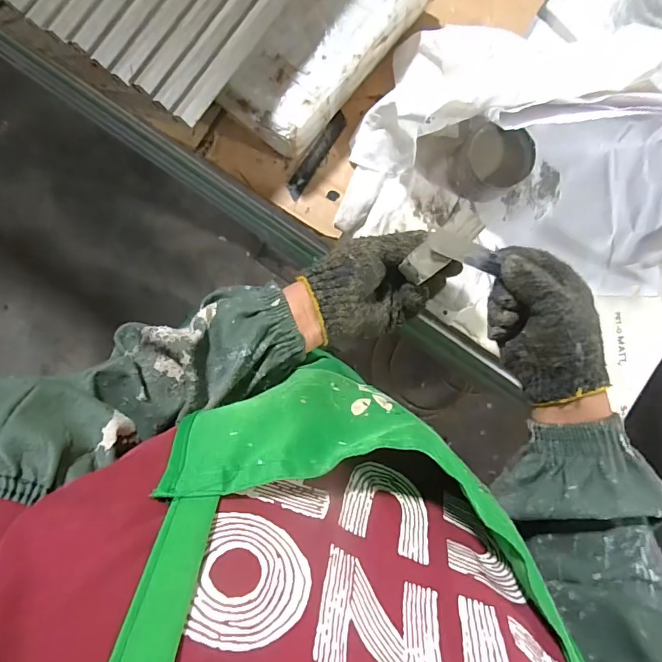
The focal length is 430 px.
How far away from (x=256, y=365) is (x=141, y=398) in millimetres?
81

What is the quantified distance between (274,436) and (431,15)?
17.68 inches

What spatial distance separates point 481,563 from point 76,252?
4.853 ft

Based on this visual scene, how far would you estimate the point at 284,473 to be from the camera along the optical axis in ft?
0.628

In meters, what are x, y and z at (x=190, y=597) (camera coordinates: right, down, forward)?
(-0.048, 0.091, 0.147)

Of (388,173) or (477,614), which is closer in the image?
(477,614)

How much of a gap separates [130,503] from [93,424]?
0.093 m

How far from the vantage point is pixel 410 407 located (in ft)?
4.402

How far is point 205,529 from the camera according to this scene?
0.169 metres

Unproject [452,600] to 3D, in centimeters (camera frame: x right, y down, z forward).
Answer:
(5.2, 11.5, 18.3)

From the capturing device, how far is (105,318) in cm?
138.6

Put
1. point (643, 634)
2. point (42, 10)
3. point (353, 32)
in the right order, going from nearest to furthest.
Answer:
1. point (643, 634)
2. point (42, 10)
3. point (353, 32)

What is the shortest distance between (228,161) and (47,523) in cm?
35.4

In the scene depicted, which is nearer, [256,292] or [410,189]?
[256,292]

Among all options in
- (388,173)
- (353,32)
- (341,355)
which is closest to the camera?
(353,32)

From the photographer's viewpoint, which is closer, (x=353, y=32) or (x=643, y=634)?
(x=643, y=634)

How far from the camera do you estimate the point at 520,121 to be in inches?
12.87

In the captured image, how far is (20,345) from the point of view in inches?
52.98

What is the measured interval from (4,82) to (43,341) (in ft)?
2.469

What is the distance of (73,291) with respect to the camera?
53.61 inches

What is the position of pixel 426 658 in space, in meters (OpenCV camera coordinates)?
(0.036, 0.122, 0.160)

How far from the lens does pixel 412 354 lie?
136.4cm

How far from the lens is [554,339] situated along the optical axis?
1.030ft
